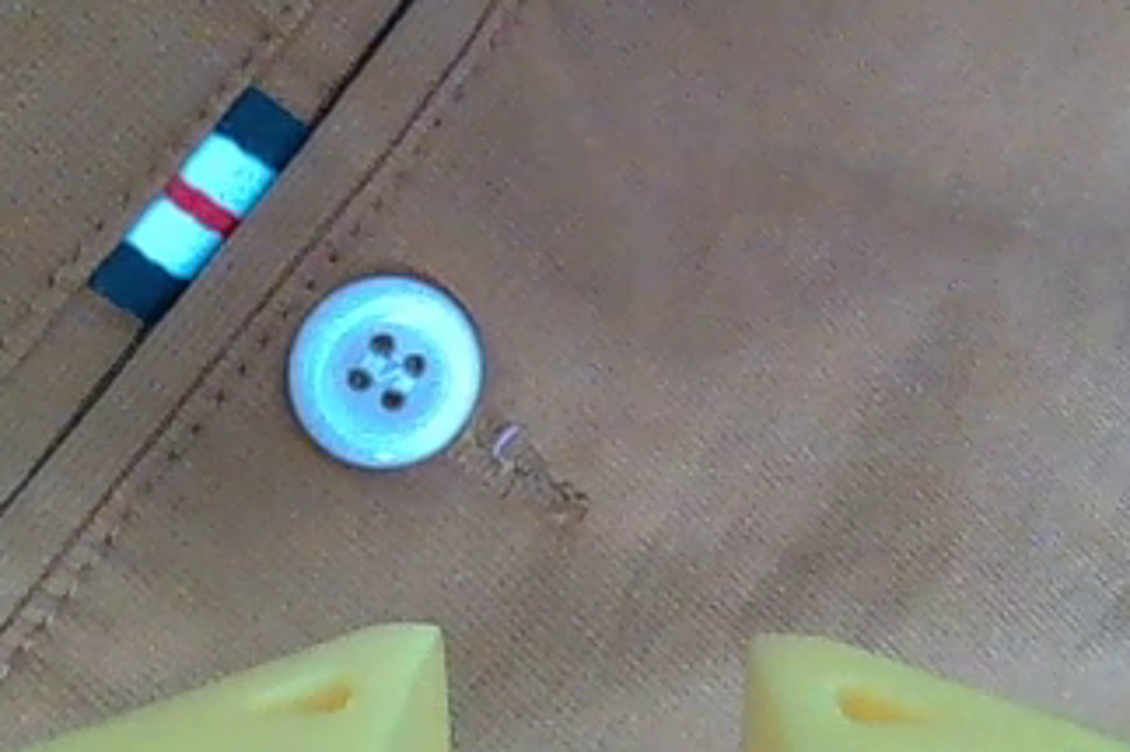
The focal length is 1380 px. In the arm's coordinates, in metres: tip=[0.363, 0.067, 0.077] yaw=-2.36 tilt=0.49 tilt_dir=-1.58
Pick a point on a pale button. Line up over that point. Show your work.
Pale button: pixel (386, 372)
Spot straight below the gripper: (403, 446)
Error right in the picture ≈ -0.002 m
Error up in the picture ≈ 0.008 m
Picture right, in the arm's axes = (cos(yaw), sin(yaw)) = (cos(-2.36), sin(-2.36)) = (-0.710, -0.704)
Picture up, in the arm's axes = (-sin(yaw), cos(yaw)) = (0.704, -0.710)
Move = error right × picture right + error up × picture up = -0.002 × (-0.710, -0.704) + 0.008 × (0.704, -0.710) = (0.007, -0.004) m
Target = tip + move = (0.363, 0.067) + (0.007, -0.004) = (0.370, 0.063) m
Length of the move = √(0.007² + (-0.004)²) = 0.008 m
Lined up before moving (within 0.02 m)? 0.008 < 0.02, so yes
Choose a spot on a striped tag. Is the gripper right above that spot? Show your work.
Striped tag: pixel (201, 201)
Spot straight below the gripper: (403, 446)
Error right in the picture ≈ -0.021 m
Error up in the picture ≈ 0.027 m
Picture right, in the arm's axes = (cos(yaw), sin(yaw)) = (cos(-2.36), sin(-2.36)) = (-0.710, -0.704)
Picture up, in the arm's axes = (-sin(yaw), cos(yaw)) = (0.704, -0.710)
Move = error right × picture right + error up × picture up = -0.021 × (-0.710, -0.704) + 0.027 × (0.704, -0.710) = (0.034, -0.004) m
Target = tip + move = (0.363, 0.067) + (0.034, -0.004) = (0.397, 0.063) m
Length of the move = √(0.034² + (-0.004)²) = 0.034 m
Lined up (within 0.02 m)? 0.034 ≥ 0.02, so no
